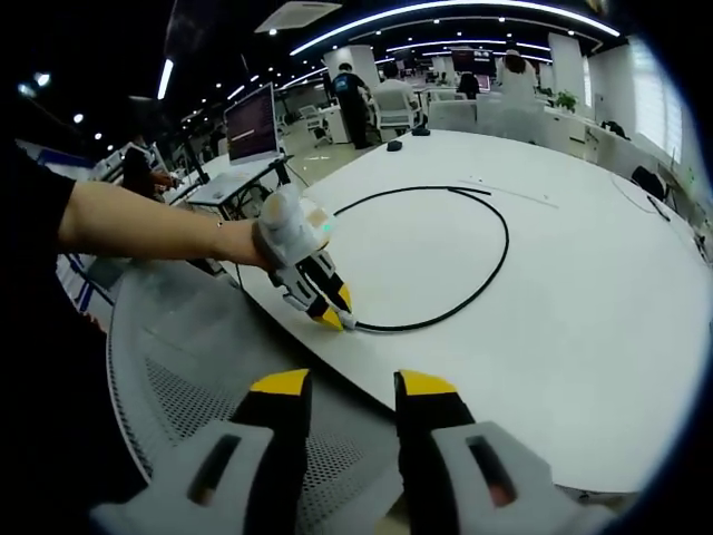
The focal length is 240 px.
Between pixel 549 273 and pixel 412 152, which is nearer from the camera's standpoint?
pixel 549 273

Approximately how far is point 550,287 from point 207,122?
20.768 ft

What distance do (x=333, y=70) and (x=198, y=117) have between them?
3.288m

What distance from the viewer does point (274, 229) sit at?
0.709 feet

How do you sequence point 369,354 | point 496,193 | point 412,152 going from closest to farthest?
point 369,354 < point 496,193 < point 412,152

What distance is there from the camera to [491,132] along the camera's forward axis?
3.323 feet

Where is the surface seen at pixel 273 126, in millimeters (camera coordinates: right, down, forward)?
(-241, -417, 558)

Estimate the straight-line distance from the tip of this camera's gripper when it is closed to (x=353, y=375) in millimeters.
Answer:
170

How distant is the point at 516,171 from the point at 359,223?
537mm

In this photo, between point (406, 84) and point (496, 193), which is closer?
point (496, 193)

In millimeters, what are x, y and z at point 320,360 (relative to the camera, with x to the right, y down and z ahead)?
(-53, 130, 321)

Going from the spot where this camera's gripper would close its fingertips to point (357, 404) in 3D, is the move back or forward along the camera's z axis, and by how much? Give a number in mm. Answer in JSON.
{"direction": "forward", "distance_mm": 132}

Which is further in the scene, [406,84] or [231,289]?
[406,84]

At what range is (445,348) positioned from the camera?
0.904 ft

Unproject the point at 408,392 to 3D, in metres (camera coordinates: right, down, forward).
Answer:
(0.022, 0.052, 0.089)

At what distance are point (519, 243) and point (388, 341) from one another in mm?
307

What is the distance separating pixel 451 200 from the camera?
1.679ft

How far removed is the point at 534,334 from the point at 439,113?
125.3 cm

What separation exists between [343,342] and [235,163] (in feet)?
2.639

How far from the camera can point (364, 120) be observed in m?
2.930

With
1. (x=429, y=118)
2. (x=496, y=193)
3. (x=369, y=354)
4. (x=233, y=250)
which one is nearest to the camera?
(x=233, y=250)

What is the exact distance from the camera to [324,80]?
4.126 meters

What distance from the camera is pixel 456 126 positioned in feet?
3.529

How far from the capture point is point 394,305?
1.127 ft

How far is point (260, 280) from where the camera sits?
18.16 inches

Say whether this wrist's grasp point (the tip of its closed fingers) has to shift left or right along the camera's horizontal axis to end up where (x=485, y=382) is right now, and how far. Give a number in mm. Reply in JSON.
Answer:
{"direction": "right", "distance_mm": 148}

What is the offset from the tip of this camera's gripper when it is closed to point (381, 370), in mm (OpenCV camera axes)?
(27, 64, 151)
